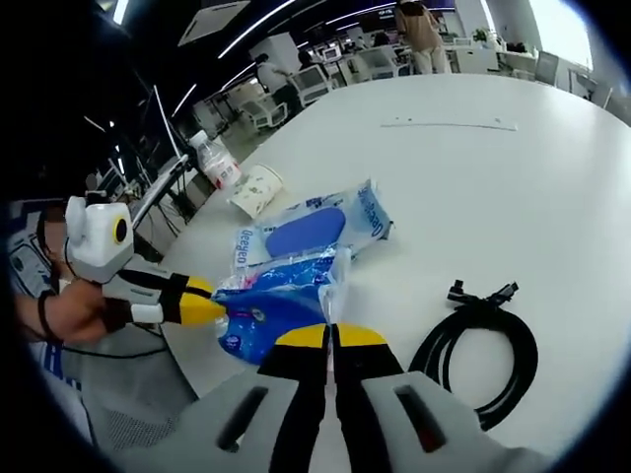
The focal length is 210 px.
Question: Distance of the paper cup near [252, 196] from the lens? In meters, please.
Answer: 0.318 m

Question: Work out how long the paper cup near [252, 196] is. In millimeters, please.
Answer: 81 mm

